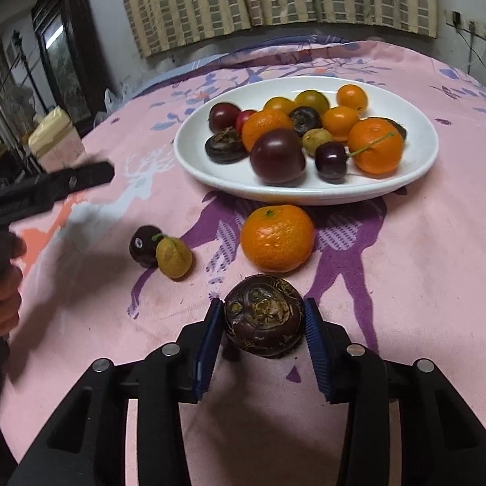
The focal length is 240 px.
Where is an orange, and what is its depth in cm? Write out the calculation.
Position in the image: (277, 235)
Opposite edges: (240, 238), (314, 238)
Apparent size = 314 - 240 = 74 px
True size ~ 4.2 cm
Depth = focal length * true size / apparent size = 240 * 4.2 / 74 = 13.6 cm
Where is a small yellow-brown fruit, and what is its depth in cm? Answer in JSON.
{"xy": [174, 257], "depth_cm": 14.3}
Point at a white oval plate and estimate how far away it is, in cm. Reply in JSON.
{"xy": [255, 92], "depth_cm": 27.8}
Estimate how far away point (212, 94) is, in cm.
37.2
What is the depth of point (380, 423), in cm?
4.3
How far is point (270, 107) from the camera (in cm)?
21.4
